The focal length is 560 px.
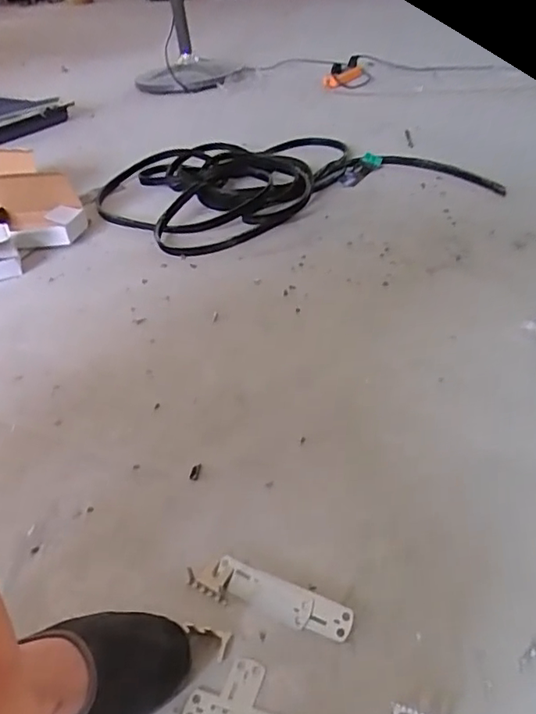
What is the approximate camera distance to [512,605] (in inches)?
18.38

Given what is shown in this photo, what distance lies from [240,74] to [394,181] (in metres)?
1.223

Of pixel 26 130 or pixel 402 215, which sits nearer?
pixel 402 215

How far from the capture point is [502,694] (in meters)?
0.417

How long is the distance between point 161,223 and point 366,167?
1.652ft

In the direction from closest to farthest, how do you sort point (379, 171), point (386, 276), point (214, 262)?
point (386, 276)
point (214, 262)
point (379, 171)

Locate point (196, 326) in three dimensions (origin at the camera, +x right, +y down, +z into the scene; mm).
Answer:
(-108, -46, 857)

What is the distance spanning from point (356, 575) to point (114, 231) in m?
0.917

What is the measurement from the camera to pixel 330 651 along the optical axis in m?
0.454

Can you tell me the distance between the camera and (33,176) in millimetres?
1107

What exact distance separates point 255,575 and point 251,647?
2.39 inches

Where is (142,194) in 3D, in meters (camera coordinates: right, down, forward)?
(-0.301, -0.391, 1.357)

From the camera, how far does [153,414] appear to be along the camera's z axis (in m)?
0.706

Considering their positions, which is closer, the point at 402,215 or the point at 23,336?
the point at 23,336

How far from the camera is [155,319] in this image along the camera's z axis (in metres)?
0.883

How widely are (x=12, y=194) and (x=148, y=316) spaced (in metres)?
0.502

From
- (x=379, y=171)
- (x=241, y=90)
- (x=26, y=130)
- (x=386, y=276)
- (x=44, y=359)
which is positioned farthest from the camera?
(x=241, y=90)

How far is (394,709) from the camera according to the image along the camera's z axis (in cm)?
39.8

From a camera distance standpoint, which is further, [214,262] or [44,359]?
[214,262]

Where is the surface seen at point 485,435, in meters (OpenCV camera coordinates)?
(0.245, 0.088, 0.635)

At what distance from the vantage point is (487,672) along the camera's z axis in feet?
1.407

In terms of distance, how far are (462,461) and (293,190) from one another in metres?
0.751

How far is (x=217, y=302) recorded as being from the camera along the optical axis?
0.912 metres
